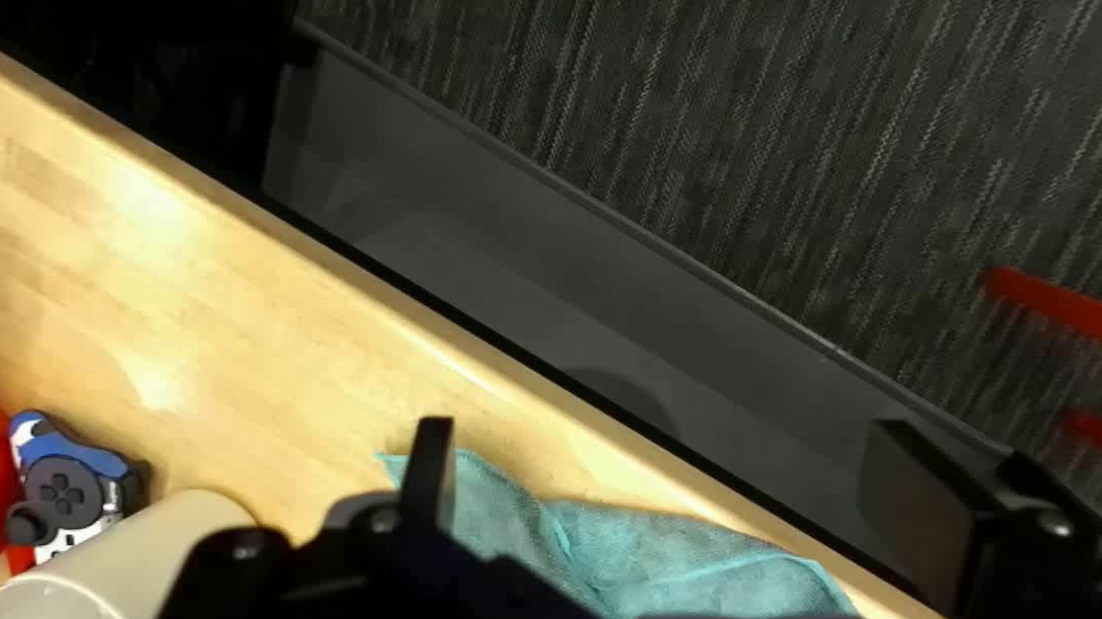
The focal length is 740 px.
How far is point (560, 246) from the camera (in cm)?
141.7
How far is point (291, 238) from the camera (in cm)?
41.7
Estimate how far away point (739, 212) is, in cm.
132.7
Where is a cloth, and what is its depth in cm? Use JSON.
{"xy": [638, 563], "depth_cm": 39.4}
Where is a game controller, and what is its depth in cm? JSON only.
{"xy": [83, 484], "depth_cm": 42.2}
